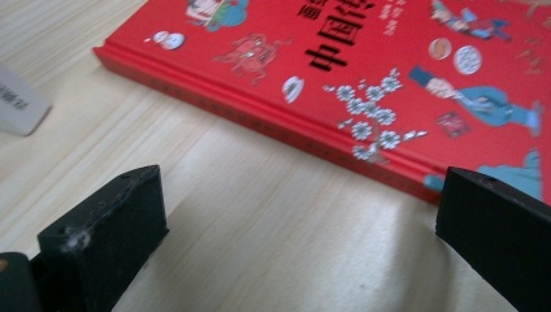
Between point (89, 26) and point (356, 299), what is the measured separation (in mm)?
172

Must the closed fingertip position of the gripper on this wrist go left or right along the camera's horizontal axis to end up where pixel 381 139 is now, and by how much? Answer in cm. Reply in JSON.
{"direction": "right", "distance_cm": 3.1}

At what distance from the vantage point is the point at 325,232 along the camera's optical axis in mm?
98

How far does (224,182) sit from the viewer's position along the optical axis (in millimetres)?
105

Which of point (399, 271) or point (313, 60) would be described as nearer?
point (399, 271)

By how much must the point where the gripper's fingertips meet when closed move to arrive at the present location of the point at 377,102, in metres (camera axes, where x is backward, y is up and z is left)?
(-0.001, 0.030, -0.032)

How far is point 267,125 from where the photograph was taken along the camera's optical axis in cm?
10.9

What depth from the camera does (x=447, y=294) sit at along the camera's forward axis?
3.54 inches

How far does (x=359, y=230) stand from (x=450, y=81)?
0.078 m

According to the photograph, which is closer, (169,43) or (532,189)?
(532,189)

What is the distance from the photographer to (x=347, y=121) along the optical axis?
0.355 ft

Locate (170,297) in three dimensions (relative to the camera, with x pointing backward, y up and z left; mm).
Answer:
(-88, -44, 33)

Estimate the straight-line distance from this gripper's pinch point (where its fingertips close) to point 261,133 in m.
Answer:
0.023

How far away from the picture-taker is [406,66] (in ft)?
0.404

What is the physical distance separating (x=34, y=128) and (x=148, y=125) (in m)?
0.046

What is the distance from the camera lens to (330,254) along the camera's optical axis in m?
0.095

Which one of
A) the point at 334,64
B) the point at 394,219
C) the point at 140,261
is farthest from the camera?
the point at 334,64

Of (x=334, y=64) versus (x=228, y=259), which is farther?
(x=334, y=64)

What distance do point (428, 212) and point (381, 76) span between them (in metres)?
0.058

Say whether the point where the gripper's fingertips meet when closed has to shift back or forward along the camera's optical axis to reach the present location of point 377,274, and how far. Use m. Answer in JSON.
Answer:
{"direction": "back", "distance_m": 0.021}

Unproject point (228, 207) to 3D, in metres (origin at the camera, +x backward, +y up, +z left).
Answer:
(-0.101, -0.018, 0.017)

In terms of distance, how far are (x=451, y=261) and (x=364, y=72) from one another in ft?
0.259

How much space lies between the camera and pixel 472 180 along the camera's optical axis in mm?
68

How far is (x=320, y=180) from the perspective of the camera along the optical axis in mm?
107

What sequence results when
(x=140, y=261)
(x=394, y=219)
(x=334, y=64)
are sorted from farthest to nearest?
(x=334, y=64) → (x=394, y=219) → (x=140, y=261)

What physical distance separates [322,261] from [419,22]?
121mm

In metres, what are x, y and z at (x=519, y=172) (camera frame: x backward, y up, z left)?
(-0.105, -0.006, -0.092)
